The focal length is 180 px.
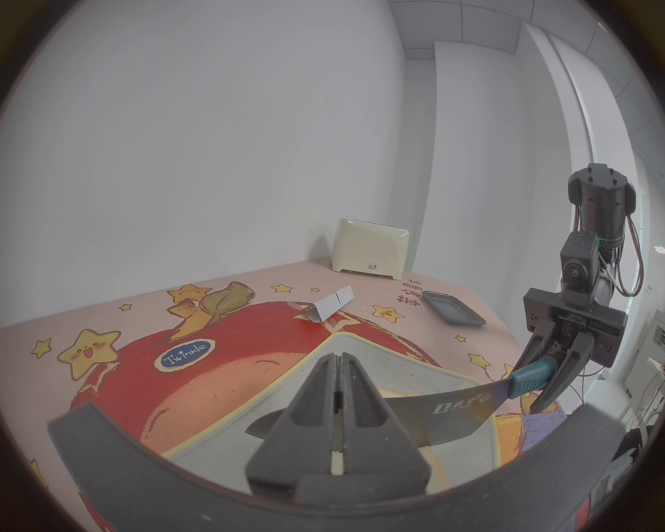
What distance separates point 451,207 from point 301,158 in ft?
3.711

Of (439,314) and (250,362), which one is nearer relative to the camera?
(250,362)

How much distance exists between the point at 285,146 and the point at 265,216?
7.36 inches

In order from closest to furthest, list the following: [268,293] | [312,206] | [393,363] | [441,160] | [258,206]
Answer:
[393,363], [268,293], [258,206], [312,206], [441,160]

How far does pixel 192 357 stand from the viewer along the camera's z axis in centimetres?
13.7

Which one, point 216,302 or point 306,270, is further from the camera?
point 306,270

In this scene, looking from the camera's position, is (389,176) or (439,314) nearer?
(439,314)

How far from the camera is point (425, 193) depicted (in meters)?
1.161

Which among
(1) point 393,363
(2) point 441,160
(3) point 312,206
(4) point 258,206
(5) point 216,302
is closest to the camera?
(1) point 393,363

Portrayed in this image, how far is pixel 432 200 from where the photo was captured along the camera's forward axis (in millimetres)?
1154

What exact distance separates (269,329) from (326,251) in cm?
50.4

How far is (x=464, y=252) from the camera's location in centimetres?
113.8

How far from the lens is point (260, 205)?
1.257 ft

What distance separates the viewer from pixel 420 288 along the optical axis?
51.0 cm

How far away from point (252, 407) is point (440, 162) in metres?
1.519

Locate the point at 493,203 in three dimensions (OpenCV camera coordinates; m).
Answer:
(1.120, -0.444, 0.995)

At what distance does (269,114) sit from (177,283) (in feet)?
1.305

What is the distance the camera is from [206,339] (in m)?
0.166

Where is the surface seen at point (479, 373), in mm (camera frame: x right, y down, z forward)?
(182, 137, 172)

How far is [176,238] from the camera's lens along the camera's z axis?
0.238 m

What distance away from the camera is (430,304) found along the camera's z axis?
38.4 cm

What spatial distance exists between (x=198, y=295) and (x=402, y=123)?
5.285 feet

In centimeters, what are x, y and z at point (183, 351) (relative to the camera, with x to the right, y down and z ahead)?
(-15.3, 8.6, 13.9)
